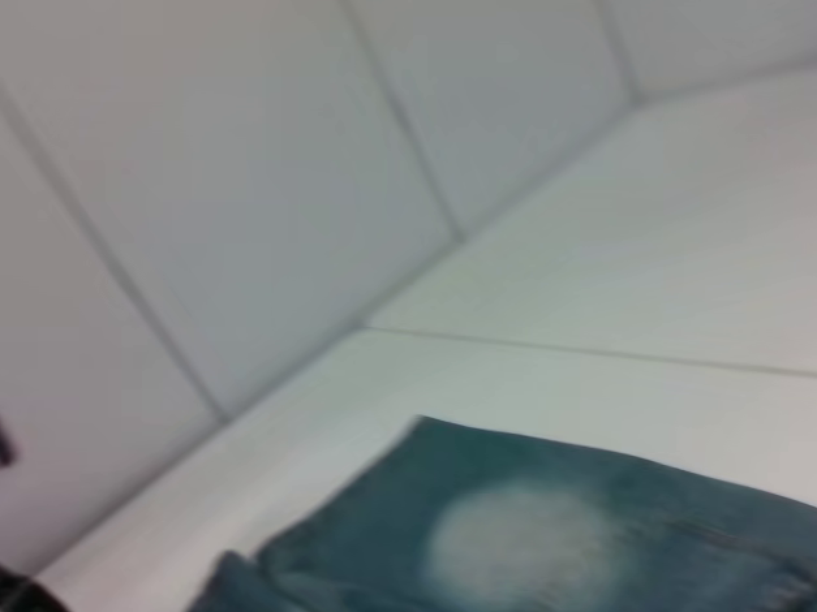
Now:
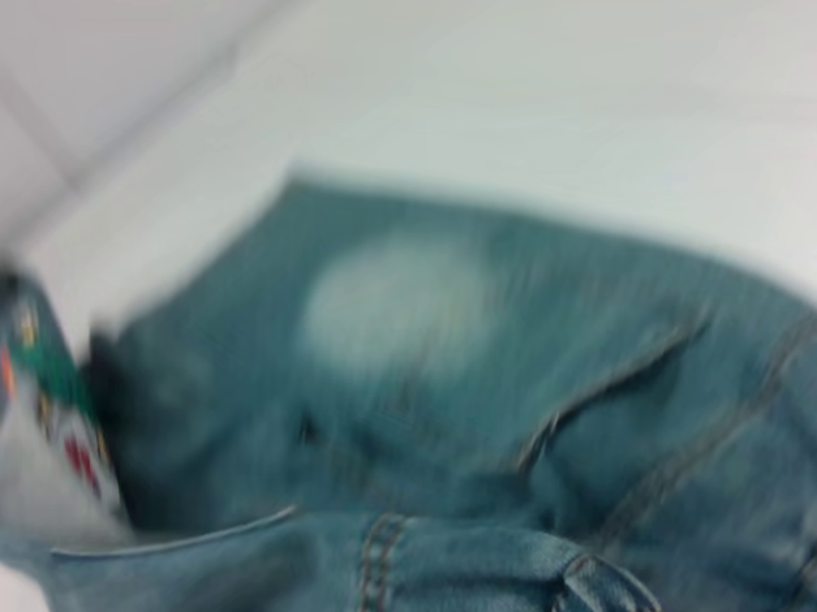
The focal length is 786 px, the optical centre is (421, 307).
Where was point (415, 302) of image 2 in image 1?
[540, 546]
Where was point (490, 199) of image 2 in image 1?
[607, 447]
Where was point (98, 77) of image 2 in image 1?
[249, 326]
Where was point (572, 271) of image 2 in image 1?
[693, 523]
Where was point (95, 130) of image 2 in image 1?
[242, 372]
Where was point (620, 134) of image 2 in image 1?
[728, 391]
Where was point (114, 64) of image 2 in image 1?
[263, 315]
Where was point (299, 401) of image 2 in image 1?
out of view
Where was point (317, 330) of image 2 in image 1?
[446, 569]
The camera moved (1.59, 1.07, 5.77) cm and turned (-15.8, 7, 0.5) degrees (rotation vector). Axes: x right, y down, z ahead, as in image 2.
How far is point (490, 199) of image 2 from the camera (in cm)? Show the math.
Match in image 1: (607, 447)
Lens distortion: small
Without the rotation = (607, 447) rotated by (15.8, -7, -0.5) degrees = (506, 226)
Disparity in y = 226 - 199 = 27 px
Pixels from centre = 226 - 307 = -81 px
Depth = (focal length × move down - pixels from centre × move ahead) / disparity = (786 × 1.07 - (-81) × 5.77) / 27 = (841.02 - (-467.37)) / 27 = 1308.39 / 27 = 48.5 cm
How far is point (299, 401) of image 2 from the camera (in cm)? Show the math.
Match in image 1: out of view, so can't triangulate
Depth by eye ≈ 43.0 cm
